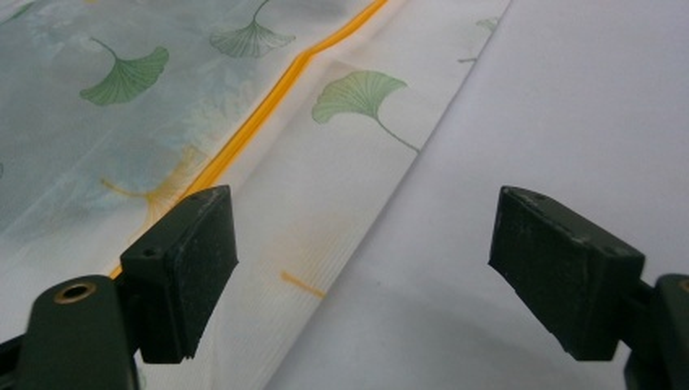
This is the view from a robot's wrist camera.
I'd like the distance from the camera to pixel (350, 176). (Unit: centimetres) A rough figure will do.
~17 centimeters.

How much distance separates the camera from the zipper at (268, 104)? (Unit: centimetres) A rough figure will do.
~20 centimeters.

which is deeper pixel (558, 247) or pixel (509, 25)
Pixel (509, 25).

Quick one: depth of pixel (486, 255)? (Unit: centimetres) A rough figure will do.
~13 centimeters.

